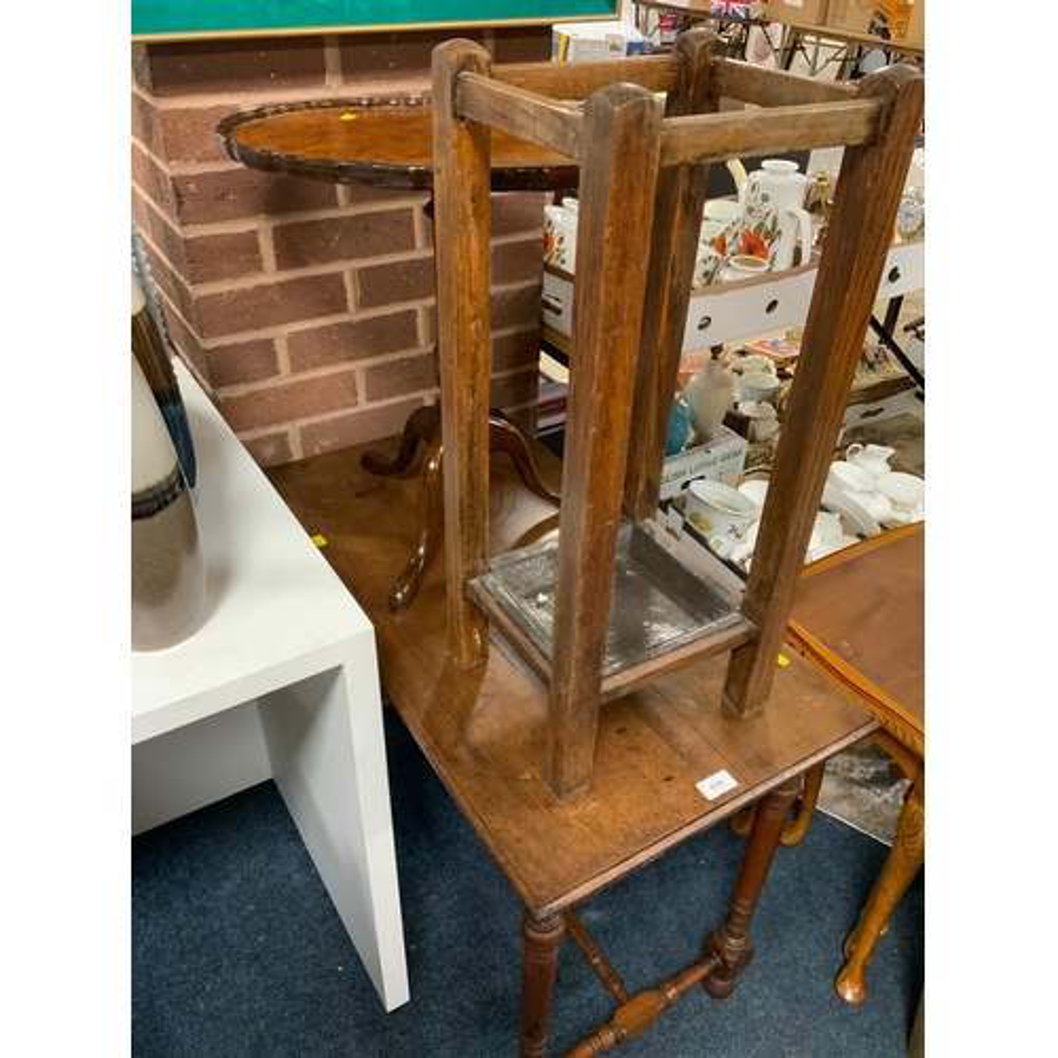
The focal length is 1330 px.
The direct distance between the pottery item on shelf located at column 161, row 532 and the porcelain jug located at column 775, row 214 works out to 1.29 meters.
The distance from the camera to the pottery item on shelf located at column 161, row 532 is 1.31 meters.
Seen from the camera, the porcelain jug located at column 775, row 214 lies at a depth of 2.20 meters.
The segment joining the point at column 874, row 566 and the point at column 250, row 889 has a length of 1.10 meters.
